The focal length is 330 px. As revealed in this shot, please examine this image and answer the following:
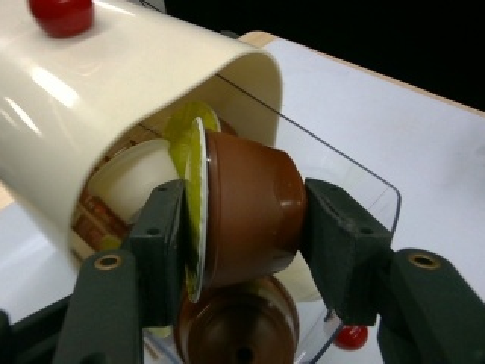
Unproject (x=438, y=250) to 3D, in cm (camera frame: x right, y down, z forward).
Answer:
(17.9, 6.3, 31.3)

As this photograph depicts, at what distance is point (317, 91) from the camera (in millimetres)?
474

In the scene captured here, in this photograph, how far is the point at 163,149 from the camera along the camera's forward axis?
182 mm

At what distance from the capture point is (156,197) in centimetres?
9.1

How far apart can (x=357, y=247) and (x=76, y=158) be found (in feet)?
0.271

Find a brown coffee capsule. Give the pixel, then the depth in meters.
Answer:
(254, 211), 0.086 meters

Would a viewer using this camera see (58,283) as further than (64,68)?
Yes

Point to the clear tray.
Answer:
(352,182)

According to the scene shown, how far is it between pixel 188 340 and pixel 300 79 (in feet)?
1.463

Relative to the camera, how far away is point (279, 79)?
16.4 cm

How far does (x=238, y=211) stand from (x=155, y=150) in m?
0.106

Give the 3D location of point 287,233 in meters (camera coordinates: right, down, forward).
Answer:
(0.012, 0.014, 0.092)

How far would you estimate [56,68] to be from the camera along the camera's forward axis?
0.392 ft

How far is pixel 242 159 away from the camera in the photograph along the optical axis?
0.091 m

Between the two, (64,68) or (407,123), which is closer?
(64,68)

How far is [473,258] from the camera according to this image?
310 millimetres

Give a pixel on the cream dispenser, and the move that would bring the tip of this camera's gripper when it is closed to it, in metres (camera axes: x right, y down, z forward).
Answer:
(72,114), offset (-0.058, -0.030, -0.008)

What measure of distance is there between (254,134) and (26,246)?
0.258m

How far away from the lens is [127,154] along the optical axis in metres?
0.166
